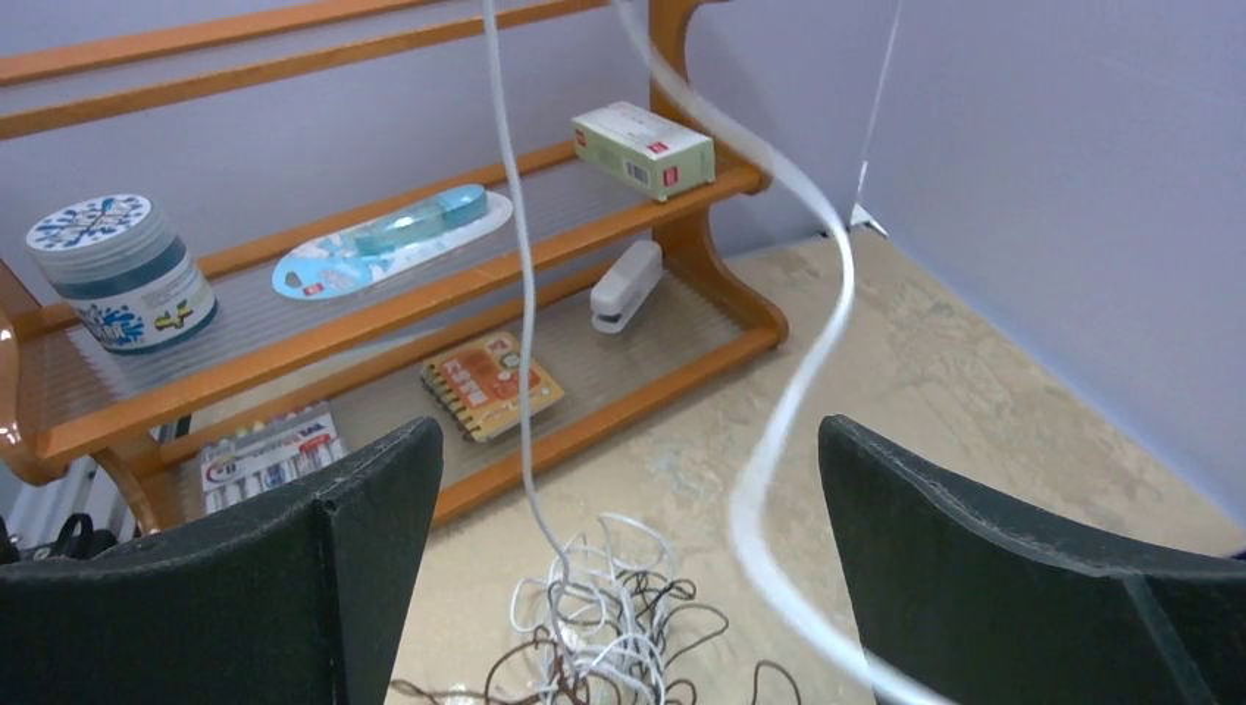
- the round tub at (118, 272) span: 9.1 cm
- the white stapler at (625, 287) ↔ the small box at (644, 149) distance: 14.2 cm
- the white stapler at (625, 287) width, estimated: 4.4 cm
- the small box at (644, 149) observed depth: 45.2 cm
